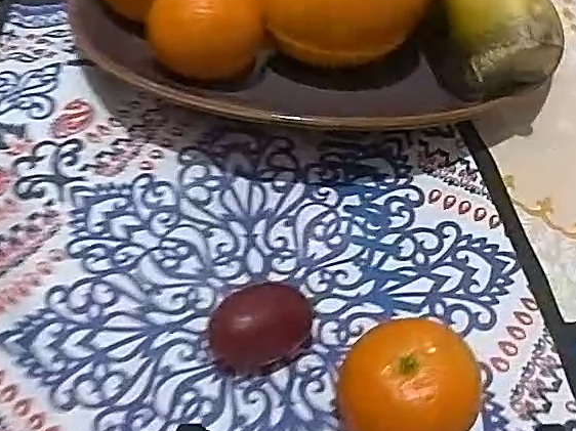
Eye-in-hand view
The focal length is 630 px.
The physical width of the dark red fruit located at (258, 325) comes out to 0.028 m.
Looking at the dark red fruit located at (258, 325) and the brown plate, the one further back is the brown plate.
